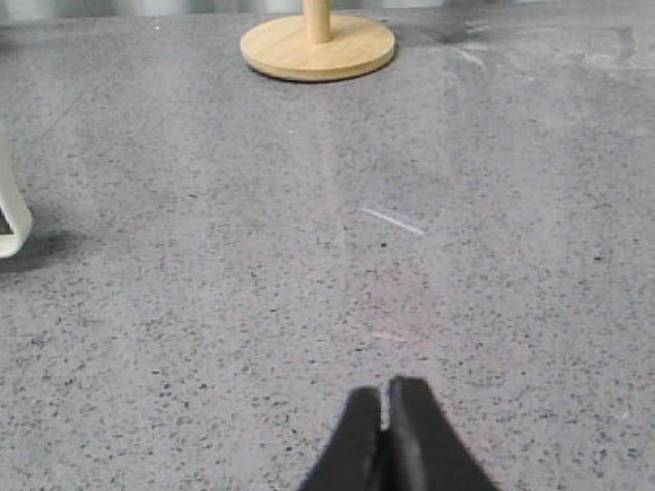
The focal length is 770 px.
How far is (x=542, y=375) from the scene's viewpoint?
31.1 centimetres

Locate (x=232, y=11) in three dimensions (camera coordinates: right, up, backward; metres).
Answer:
(-0.093, 0.229, -0.767)

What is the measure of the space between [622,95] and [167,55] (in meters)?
0.368

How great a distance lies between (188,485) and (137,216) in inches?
7.78

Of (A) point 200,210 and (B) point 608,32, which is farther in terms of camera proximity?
(B) point 608,32

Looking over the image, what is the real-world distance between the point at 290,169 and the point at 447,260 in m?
0.137

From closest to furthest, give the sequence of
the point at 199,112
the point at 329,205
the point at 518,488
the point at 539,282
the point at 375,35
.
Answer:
1. the point at 518,488
2. the point at 539,282
3. the point at 329,205
4. the point at 199,112
5. the point at 375,35

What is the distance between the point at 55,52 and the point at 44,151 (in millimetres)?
202

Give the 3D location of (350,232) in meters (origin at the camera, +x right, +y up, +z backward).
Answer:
(0.012, 0.007, -0.412)

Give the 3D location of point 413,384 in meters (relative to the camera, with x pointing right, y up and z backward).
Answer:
(0.012, -0.020, -0.111)

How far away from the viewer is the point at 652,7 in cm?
69.9

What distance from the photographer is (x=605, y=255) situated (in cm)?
37.6

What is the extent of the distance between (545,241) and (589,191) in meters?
0.061

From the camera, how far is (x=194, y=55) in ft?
2.159

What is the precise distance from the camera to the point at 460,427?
29.1 cm

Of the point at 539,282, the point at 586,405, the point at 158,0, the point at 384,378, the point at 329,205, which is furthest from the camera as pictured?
the point at 158,0

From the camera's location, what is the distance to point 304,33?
64.9cm

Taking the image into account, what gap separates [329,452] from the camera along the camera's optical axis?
92mm

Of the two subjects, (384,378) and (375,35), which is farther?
(375,35)

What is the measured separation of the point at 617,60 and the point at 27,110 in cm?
44.4

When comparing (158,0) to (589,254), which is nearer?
(589,254)

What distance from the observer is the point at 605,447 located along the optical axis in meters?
0.278

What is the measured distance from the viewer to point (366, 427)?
9.8 cm
